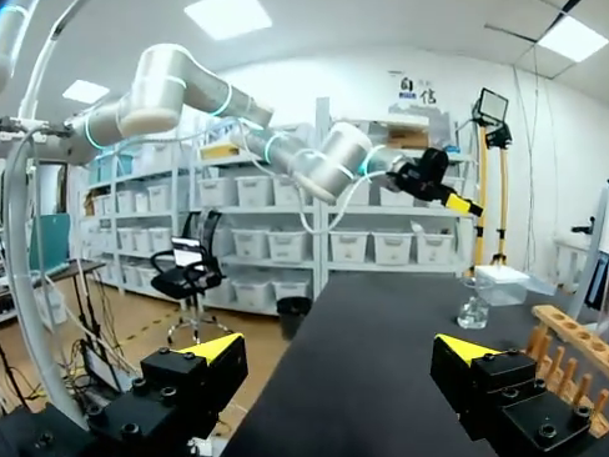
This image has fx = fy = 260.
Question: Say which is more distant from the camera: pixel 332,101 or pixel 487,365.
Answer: pixel 332,101

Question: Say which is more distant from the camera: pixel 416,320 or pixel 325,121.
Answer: pixel 325,121

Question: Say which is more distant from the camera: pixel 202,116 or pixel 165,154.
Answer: pixel 202,116

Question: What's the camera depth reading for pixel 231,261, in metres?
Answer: 2.17 meters

